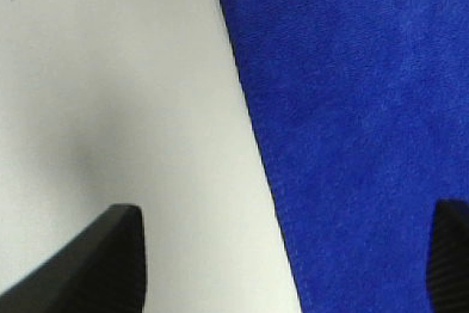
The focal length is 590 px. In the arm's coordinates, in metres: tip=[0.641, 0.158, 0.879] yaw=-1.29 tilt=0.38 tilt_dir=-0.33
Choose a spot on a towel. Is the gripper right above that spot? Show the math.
Towel: at (442, 45)
Spot straight below the gripper: (205, 142)
Gap right in the picture: about 0.117 m
Gap up in the picture: about 0.046 m
Picture right, in the arm's axes = (cos(yaw), sin(yaw)) = (cos(-1.29), sin(-1.29)) = (0.277, -0.961)
Picture up, in the arm's axes = (-sin(yaw), cos(yaw)) = (0.961, 0.277)
Move = gap right * picture right + gap up * picture up = 0.117 * (0.277, -0.961) + 0.046 * (0.961, 0.277) = (0.077, -0.100) m
New position = tip + move = (0.641, 0.158) + (0.077, -0.100) = (0.718, 0.058) m
Length of the move = sqrt(0.077^2 + (-0.100)^2) = 0.126 m
Lined up (within 0.02 m)? 0.126 >= 0.02, so no
